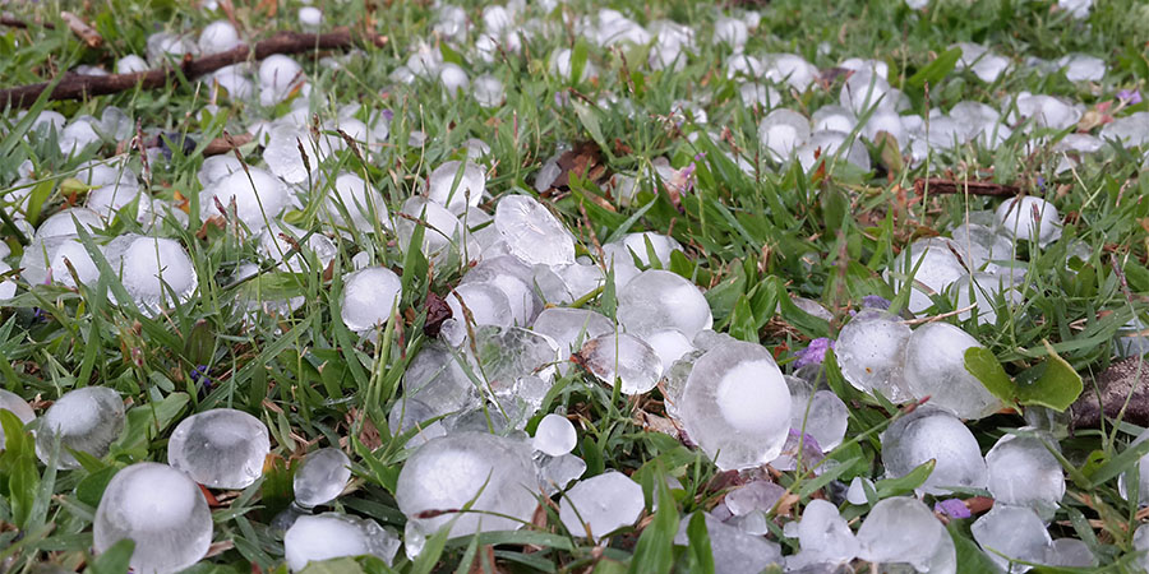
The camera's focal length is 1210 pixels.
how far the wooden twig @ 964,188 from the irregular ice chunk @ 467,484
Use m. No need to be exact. 0.31
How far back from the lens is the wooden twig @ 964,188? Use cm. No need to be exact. 55
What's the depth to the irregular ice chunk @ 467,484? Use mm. 355
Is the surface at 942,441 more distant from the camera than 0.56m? No.
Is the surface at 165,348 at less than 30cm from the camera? No.
